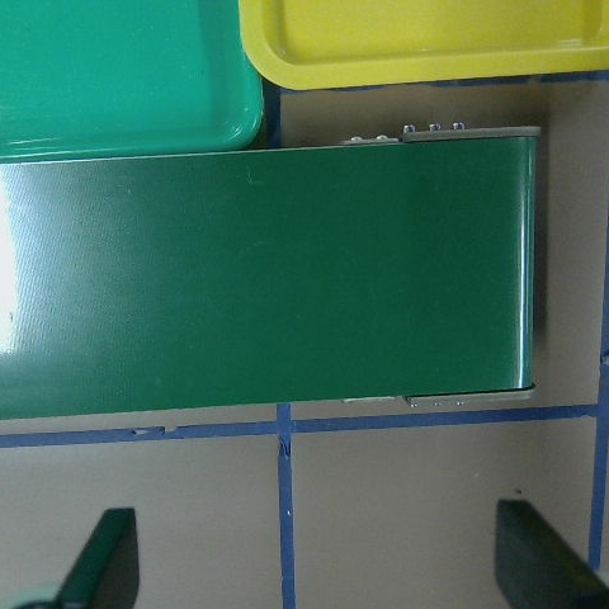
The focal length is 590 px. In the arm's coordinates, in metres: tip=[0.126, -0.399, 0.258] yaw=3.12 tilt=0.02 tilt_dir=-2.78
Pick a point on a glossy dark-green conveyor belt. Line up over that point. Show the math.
Glossy dark-green conveyor belt: pixel (340, 272)
Where the gripper would land: (284, 367)
Gap right in the picture ≈ 0.034 m
Gap up in the picture ≈ 0.057 m
Picture right, in the arm's axes = (cos(yaw), sin(yaw)) = (cos(3.12), sin(3.12)) = (-1.000, 0.022)
Picture up, in the arm's axes = (-sin(yaw), cos(yaw)) = (-0.022, -1.000)
Move = gap right × picture right + gap up × picture up = 0.034 × (-1.000, 0.022) + 0.057 × (-0.022, -1.000) = (-0.035, -0.056) m
Target = tip + move = (0.126, -0.399) + (-0.035, -0.056) = (0.091, -0.455) m
Distance to move = √((-0.035)² + (-0.056)²) = 0.066 m
Lined up to begin with (within 0.02 m)? 0.066 ≥ 0.02, so no
